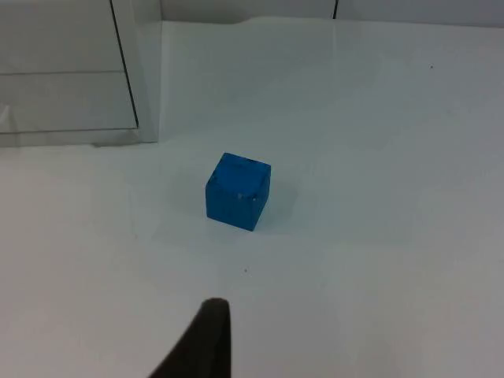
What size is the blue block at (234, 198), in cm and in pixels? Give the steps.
Actual size ≈ 6.7 cm
Edge pixels: (227, 223), (247, 158)
Apparent size = sqrt((247 - 227)^2 + (223 - 158)^2) = 68 px
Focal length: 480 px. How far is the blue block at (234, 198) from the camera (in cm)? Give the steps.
Distance = focal length * actual size / apparent size = 480 * 6.7 / 68 = 47.3 cm
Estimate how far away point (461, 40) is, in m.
0.710
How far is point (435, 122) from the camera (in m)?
0.589
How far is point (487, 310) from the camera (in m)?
0.425
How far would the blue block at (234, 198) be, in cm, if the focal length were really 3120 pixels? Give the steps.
Distance = focal length * actual size / apparent size = 3120 * 6.7 / 68 = 307.4 cm
